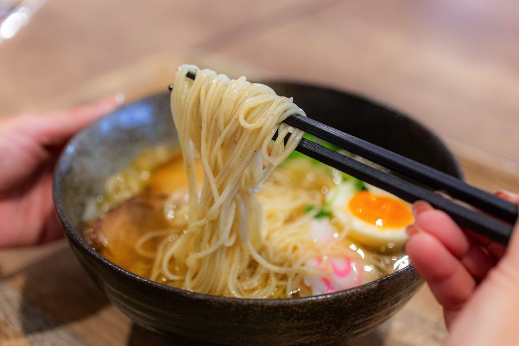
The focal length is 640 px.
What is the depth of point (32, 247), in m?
0.382
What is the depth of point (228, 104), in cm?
29.1
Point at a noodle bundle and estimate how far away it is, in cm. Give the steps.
Pixel: (226, 186)
Edges: (225, 293), (228, 78)
Apparent size = √((228 − 225)² + (293 − 78)²) = 215 px
Physical size ≈ 10.3 cm
Depth = focal length × physical size / apparent size = 640 × 10.3 / 215 = 30.7 cm
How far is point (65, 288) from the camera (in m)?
0.355
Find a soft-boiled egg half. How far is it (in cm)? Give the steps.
Pixel: (371, 215)
Edges: (329, 194), (405, 235)
Apparent size = √((405 − 329)² + (235 − 194)²) = 86 px
Physical size ≈ 4.9 cm
Depth = focal length × physical size / apparent size = 640 × 4.9 / 86 = 36.5 cm
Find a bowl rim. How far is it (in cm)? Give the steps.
Pixel: (195, 294)
Edges: (61, 222), (462, 176)
Apparent size = √((462 − 61)² + (222 − 176)²) = 404 px
Physical size ≈ 17.4 cm
Depth = focal length × physical size / apparent size = 640 × 17.4 / 404 = 27.6 cm
